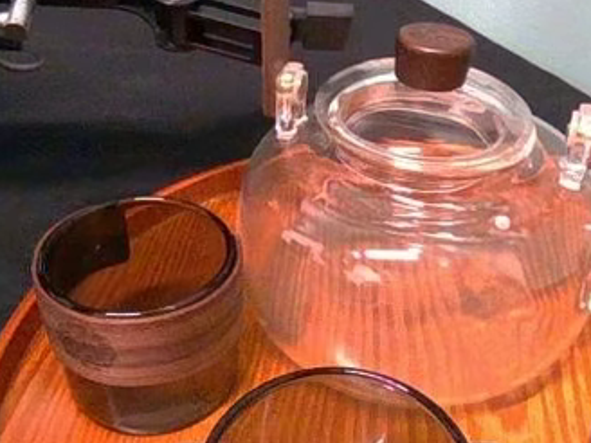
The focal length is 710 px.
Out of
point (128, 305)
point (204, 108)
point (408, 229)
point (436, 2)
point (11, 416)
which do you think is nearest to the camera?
point (408, 229)

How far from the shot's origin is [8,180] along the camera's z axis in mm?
404

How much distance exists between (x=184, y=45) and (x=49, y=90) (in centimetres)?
24.4

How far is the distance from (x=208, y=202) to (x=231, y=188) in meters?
0.016

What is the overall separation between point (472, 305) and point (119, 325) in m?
0.115

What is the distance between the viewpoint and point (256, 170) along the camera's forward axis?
0.276 meters

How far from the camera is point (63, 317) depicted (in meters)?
0.222

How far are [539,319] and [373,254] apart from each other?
64 millimetres

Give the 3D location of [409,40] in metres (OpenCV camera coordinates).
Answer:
(0.039, -0.061, 0.241)

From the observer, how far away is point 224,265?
0.239 metres

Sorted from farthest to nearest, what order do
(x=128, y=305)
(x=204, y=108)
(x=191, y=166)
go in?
(x=204, y=108) > (x=191, y=166) > (x=128, y=305)

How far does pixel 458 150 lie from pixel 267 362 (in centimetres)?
11.2

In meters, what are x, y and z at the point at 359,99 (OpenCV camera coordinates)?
(0.023, -0.044, 0.259)

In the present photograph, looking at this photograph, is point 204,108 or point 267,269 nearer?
point 267,269

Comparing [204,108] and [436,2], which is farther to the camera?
[436,2]

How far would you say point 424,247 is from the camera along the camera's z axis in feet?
0.763

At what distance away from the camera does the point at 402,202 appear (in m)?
0.235

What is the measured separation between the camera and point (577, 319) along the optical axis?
25.8 cm

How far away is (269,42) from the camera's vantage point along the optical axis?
25.8cm

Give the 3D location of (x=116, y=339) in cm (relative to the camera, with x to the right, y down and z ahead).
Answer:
(-5.6, 3.7, 22.0)

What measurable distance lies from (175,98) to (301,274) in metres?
0.282

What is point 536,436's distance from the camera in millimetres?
252

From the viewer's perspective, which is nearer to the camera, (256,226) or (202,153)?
(256,226)
